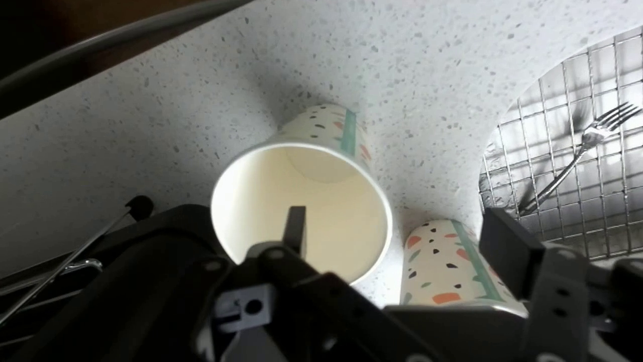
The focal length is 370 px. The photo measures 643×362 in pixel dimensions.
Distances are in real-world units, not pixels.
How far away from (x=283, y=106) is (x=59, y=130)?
7.43 inches

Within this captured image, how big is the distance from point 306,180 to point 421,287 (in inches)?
4.58

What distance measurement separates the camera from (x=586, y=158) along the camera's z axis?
1.593ft

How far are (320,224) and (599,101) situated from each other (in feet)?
1.380

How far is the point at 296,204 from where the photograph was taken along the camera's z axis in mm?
251

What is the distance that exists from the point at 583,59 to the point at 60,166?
0.554 m

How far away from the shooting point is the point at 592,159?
48.1 cm

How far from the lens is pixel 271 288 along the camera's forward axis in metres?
0.112

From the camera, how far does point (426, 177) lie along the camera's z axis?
0.907 ft

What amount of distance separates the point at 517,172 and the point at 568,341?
48.5 centimetres

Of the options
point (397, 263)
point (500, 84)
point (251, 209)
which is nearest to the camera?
point (251, 209)

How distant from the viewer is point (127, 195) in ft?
1.051

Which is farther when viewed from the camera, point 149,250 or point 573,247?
point 573,247

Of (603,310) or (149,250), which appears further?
(149,250)

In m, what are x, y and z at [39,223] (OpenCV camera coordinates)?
(-0.270, 0.039, 0.349)

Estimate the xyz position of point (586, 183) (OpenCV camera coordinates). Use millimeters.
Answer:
(357, 2, 503)

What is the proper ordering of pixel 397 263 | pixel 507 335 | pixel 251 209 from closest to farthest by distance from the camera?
pixel 507 335 < pixel 251 209 < pixel 397 263

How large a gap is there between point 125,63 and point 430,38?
0.694 ft

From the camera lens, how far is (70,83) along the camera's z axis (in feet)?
0.929

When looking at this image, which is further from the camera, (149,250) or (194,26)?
(194,26)

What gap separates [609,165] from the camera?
1.601 ft

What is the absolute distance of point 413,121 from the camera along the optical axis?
0.258m

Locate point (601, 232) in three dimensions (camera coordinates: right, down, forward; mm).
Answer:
(399, 72, 531)
